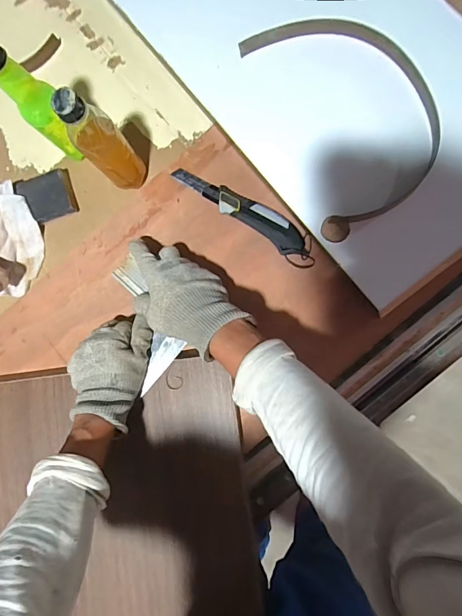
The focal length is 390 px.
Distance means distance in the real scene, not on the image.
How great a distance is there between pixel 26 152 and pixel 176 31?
0.936ft

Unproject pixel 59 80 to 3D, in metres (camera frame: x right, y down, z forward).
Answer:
(-0.259, -0.344, 0.584)

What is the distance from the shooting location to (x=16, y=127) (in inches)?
23.55

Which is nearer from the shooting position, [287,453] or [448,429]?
[287,453]

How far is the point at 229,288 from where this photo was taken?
51.4 cm

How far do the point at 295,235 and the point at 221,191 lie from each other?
11.6 cm

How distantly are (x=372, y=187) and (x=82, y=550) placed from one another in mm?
492

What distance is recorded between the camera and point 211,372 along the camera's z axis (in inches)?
19.19

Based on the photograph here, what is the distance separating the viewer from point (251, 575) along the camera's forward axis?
452 mm

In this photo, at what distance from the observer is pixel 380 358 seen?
0.520 meters

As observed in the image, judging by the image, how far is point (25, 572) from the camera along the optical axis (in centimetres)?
29.1

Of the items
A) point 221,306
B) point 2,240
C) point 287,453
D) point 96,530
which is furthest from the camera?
point 2,240

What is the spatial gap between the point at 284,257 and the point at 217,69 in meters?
0.273

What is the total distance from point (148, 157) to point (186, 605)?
0.599 meters

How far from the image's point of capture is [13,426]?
1.696 ft

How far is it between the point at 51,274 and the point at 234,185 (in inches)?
11.47

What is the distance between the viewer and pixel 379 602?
257 millimetres

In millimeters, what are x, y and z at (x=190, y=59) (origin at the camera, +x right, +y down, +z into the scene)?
(-56, -342, 532)

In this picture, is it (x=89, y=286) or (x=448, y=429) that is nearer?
(x=89, y=286)

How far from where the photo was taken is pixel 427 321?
1.695ft

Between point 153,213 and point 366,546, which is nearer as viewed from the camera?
point 366,546

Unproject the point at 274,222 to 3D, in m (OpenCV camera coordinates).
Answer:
(0.056, -0.111, 0.499)

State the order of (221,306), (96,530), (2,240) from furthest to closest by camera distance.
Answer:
(2,240) → (96,530) → (221,306)
